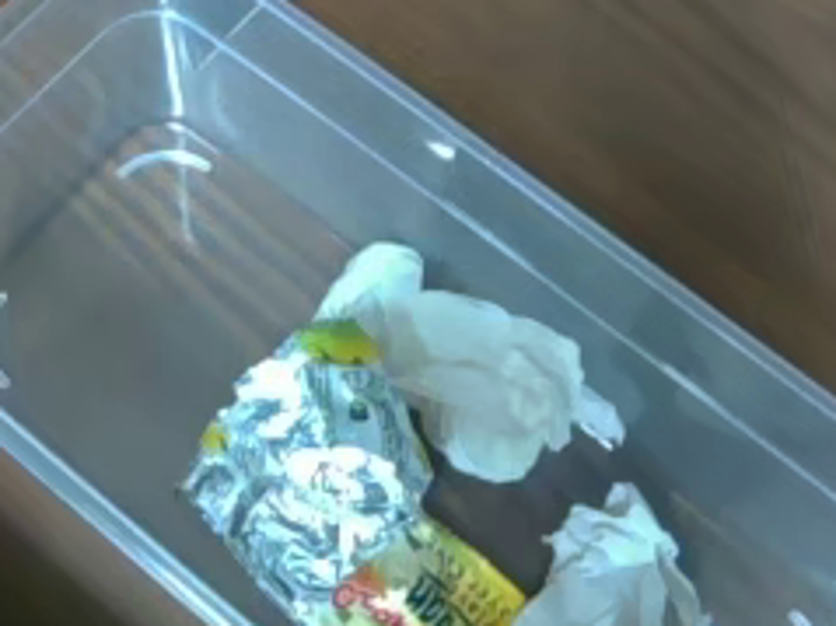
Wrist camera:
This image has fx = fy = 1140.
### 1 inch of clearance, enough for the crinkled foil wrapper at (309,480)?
no

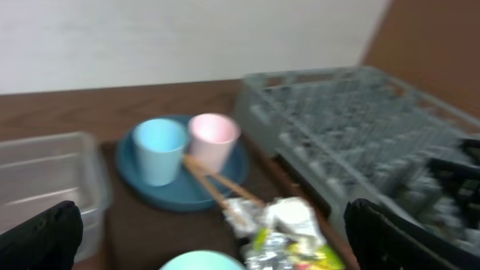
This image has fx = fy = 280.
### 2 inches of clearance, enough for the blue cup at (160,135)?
no

